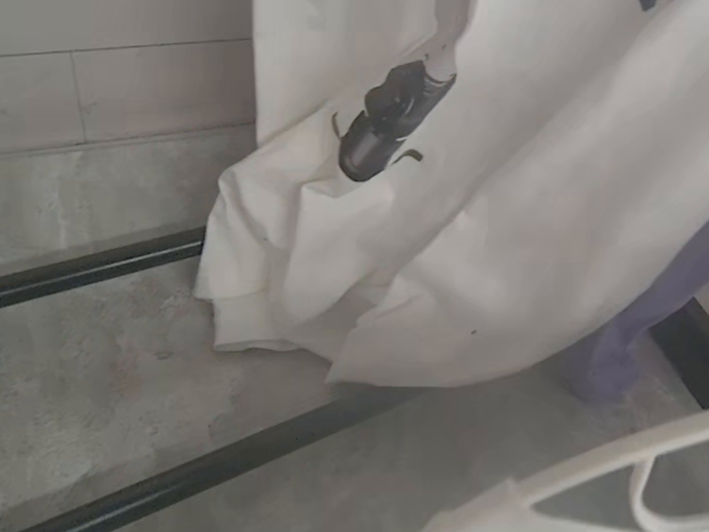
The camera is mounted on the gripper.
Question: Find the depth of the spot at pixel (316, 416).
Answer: 47.5 centimetres

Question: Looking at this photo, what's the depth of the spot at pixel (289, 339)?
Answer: 50.4 centimetres

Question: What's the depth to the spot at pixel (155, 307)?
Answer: 50.9 centimetres

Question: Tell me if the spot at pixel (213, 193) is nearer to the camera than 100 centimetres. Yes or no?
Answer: Yes

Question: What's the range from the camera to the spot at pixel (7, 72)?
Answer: 57.0 centimetres

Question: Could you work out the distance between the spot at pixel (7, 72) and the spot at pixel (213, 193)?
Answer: 17.5 centimetres

